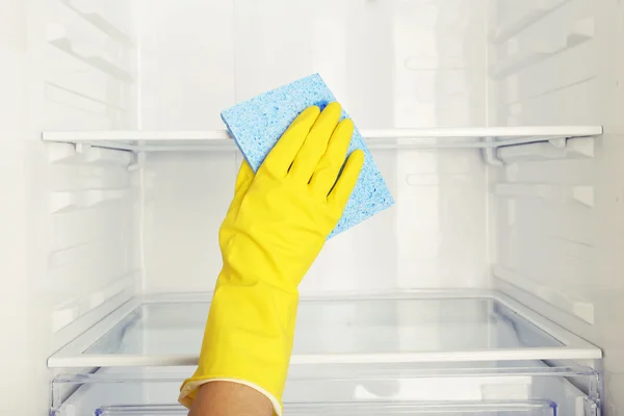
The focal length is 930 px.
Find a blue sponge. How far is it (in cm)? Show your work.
Position in the image: (278, 118)
Endpoints: (251, 99), (390, 205)
Size in the image = √((390 - 251)² + (205 - 99)²) = 175 px
Physical size ≈ 14.7 cm
Depth = focal length · physical size / size in the image = 930 · 14.7 / 175 = 78.1 cm
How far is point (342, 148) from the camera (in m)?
0.77
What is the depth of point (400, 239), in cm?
109.9
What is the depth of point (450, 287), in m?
1.10
